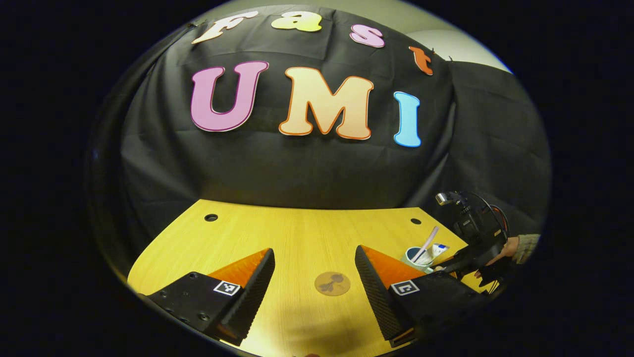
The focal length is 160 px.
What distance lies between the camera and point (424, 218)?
652 mm

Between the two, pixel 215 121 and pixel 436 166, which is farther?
pixel 436 166

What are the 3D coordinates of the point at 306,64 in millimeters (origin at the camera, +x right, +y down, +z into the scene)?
(-39, -522, 448)

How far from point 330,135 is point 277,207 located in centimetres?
38.8

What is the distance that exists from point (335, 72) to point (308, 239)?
704 mm

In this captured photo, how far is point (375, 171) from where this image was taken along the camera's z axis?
65.4cm

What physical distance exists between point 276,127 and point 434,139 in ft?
2.600

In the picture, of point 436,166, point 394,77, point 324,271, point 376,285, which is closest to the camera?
point 376,285

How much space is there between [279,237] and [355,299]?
301 millimetres

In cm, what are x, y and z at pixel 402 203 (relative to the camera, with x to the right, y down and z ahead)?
(44.8, 12.1, 74.2)

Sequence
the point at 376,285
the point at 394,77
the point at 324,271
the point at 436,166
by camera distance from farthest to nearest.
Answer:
the point at 436,166
the point at 394,77
the point at 324,271
the point at 376,285

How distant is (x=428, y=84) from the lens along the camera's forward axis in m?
0.553

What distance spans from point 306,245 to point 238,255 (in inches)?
7.70

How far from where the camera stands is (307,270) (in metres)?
0.329

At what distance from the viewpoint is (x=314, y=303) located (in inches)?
9.15

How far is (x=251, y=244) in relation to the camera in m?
0.393

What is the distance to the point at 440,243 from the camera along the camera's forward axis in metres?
0.416

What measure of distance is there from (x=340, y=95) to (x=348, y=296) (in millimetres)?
708

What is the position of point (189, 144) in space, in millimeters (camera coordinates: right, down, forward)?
(-508, -175, 463)

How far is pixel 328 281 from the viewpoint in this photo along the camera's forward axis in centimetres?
30.0

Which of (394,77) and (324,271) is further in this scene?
(394,77)

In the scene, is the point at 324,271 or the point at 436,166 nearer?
the point at 324,271

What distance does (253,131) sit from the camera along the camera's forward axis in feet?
1.675
